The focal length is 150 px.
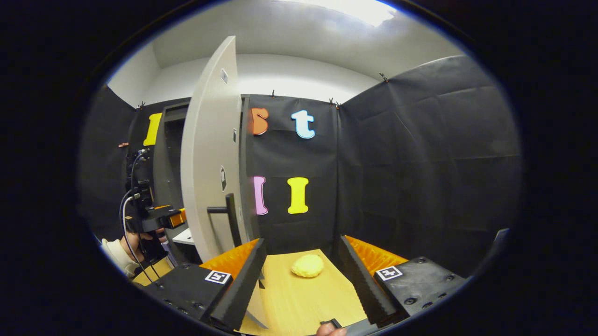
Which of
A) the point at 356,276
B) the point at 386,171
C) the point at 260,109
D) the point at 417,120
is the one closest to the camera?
the point at 356,276

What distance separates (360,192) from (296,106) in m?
0.792

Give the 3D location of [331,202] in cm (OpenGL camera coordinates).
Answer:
(22.8, -24.9, -103.6)

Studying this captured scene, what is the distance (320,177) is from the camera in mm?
1019

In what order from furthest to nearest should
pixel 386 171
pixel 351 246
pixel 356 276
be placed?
pixel 386 171, pixel 351 246, pixel 356 276

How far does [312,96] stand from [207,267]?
127.2 cm

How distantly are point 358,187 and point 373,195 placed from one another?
0.442 feet

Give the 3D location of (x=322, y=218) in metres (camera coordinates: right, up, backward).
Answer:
(0.161, -0.381, -1.015)

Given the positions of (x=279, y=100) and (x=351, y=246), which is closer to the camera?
(x=351, y=246)

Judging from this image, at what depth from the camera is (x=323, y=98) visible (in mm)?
1091

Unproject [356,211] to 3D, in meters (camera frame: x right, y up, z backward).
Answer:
(0.351, -0.282, -0.856)

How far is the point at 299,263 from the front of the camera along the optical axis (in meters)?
0.628

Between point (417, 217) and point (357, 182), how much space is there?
1.521 feet

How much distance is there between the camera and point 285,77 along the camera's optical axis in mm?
1044

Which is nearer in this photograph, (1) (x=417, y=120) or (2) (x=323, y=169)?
(1) (x=417, y=120)

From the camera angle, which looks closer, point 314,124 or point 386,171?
point 386,171

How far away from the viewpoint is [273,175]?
36.64 inches

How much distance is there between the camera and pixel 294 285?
504mm

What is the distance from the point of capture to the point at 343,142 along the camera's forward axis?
1.015 metres

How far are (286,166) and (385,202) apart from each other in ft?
2.076

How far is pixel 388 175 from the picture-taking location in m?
0.635

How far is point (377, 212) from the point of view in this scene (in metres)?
0.689

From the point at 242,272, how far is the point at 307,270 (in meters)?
0.671
